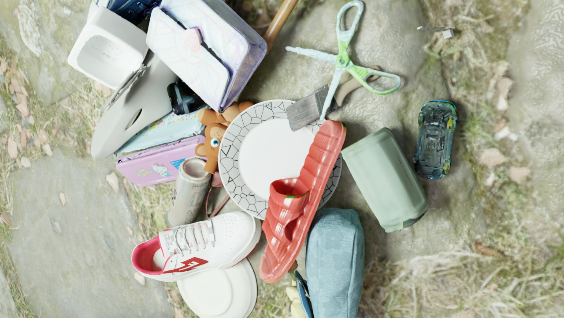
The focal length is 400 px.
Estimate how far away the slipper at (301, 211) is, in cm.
57.1
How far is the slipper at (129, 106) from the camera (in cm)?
72.1
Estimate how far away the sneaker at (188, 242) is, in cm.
68.4
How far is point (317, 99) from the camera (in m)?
0.575
